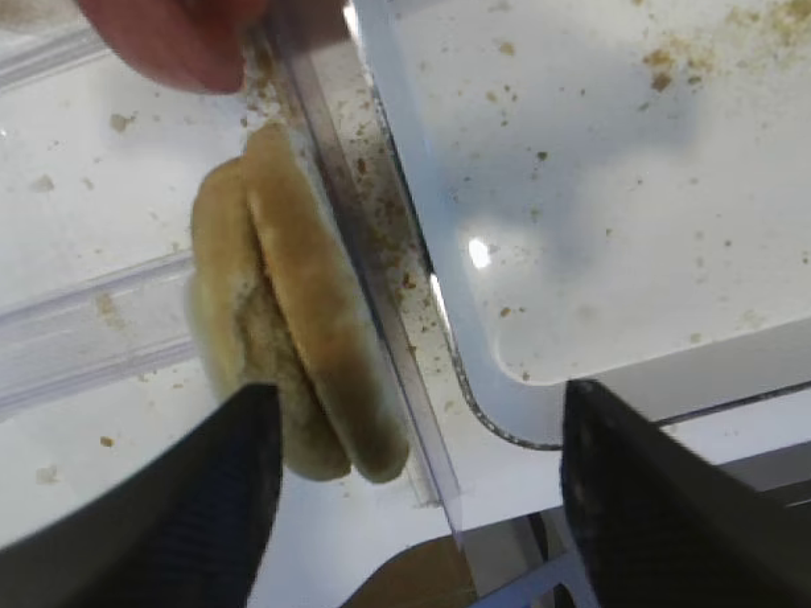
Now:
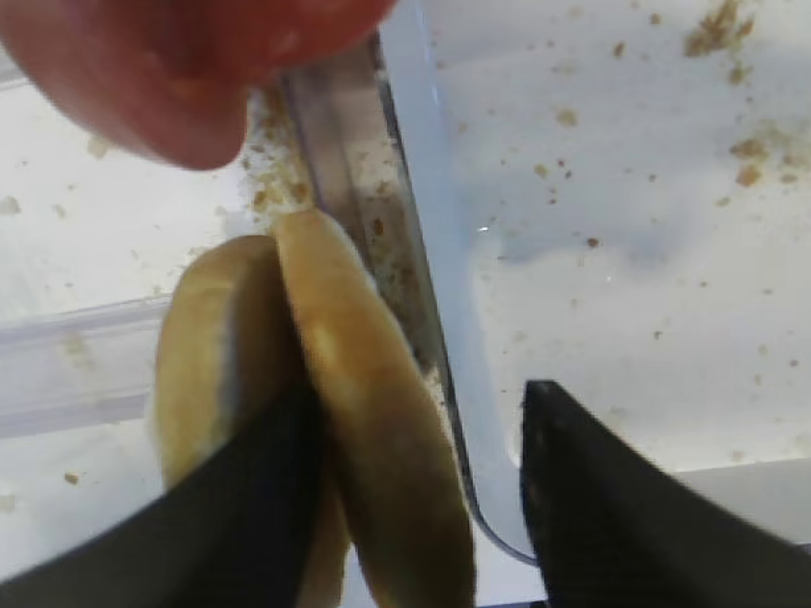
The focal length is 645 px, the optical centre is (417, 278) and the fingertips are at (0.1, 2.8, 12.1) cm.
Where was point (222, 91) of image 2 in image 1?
[224, 33]
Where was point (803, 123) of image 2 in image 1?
[698, 31]
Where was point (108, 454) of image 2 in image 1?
[140, 412]
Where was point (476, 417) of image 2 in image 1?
[466, 332]
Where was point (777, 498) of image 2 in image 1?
[735, 367]
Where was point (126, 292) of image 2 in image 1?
[148, 252]
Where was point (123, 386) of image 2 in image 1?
[150, 342]
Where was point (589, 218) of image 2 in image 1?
[538, 135]
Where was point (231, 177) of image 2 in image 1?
[234, 135]
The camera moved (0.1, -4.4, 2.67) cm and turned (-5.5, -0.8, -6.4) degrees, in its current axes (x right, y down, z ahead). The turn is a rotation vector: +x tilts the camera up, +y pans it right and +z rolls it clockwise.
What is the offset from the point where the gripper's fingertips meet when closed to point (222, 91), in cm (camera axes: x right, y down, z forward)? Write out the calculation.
In image 1: (224, 33)
Lens distortion: small
Corrected for the turn = (224, 33) rotated by (5.5, 0.8, 6.4) degrees = (259, -60)
Parallax in y = -60 - 91 = -151 px
Pixels from centre = -60 - 278 = -338 px
Depth = (focal length * move down - pixels from centre * move ahead) / parallax = (645 * (-4.4) - (-338) * 2.67) / (-151) = (-2838 - (-902.46)) / (-151) = -1935.54 / (-151) = 12.8 cm
Right of the camera = (x - centre x) * depth / focal length = (222 - 417) * 12.8 / 645 = -3.9 cm
Down from the camera = (y - centre y) * depth / focal length = (91 - 278) * 12.8 / 645 = -3.7 cm
From the fingertips = (right, down, depth) - fingertips = (-3.9, -3.7, 12.8) - (0.1, 2.8, 12.1) = (-4.0, -6.5, 0.7) cm
Would closing now pinch that exact spot? no
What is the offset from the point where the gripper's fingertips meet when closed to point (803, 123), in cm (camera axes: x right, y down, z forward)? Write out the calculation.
In image 1: (698, 31)
Lens distortion: small
Corrected for the turn = (698, 31) rotated by (5.5, 0.8, 6.4) degrees = (751, -9)
Parallax in y = -9 - 123 = -132 px
Pixels from centre = -9 - 278 = -287 px
Depth = (focal length * move down - pixels from centre * move ahead) / parallax = (645 * (-4.4) - (-287) * 2.67) / (-132) = (-2838 - (-766.29)) / (-132) = -2071.71 / (-132) = 15.7 cm
Right of the camera = (x - centre x) * depth / focal length = (803 - 417) * 15.7 / 645 = 9.4 cm
Down from the camera = (y - centre y) * depth / focal length = (123 - 278) * 15.7 / 645 = -3.8 cm
From the fingertips = (right, down, depth) - fingertips = (9.4, -3.8, 15.7) - (0.1, 2.8, 12.1) = (9.3, -6.6, 3.6) cm
Would closing now pinch that exact spot? no
